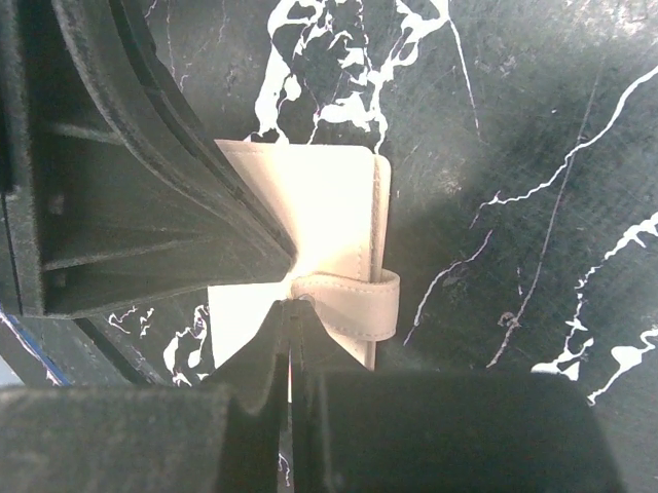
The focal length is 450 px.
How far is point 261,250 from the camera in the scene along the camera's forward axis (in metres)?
0.143

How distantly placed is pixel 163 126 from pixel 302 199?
6.1 centimetres

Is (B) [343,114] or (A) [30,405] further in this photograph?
(B) [343,114]

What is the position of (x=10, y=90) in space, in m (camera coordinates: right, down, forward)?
(-0.054, -0.027, 0.072)

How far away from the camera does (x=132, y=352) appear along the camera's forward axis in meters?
0.265

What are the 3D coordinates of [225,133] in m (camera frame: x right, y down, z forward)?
(-0.042, -0.046, 0.179)

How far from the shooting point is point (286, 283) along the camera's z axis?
0.562ft

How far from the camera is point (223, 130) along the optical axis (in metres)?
0.180

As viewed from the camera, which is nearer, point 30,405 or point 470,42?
point 30,405

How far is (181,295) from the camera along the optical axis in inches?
8.81

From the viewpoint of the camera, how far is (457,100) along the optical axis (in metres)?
0.135

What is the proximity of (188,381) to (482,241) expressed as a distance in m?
0.179

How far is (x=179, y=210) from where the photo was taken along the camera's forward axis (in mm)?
120

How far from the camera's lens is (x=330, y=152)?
14.7 cm

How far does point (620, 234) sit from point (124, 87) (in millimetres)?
128

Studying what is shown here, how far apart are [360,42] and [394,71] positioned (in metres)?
0.015

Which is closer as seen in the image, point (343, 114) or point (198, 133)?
point (198, 133)
